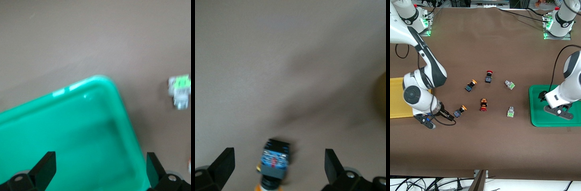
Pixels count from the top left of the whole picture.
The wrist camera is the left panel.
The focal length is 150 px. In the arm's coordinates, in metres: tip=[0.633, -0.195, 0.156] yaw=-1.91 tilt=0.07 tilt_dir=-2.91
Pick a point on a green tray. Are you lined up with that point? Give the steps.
Green tray: pixel (82, 131)
Spot straight below the gripper: (103, 115)
Error right in the image ≈ -0.046 m
Error up in the image ≈ -0.034 m
Image right, in the arm's axes = (cos(yaw), sin(yaw)) = (cos(-1.91), sin(-1.91)) = (-0.333, -0.943)
Image up, in the arm's axes = (-sin(yaw), cos(yaw)) = (0.943, -0.333)
Move = error right · image right + error up · image up = -0.046 · (-0.333, -0.943) + (-0.034) · (0.943, -0.333) = (-0.017, 0.055) m
Target = tip + move = (0.633, -0.195) + (-0.017, 0.055) = (0.616, -0.140) m
Length of the move = √((-0.017)² + 0.055²) = 0.058 m
Lined up (within 0.02 m)? 0.058 ≥ 0.02, so no
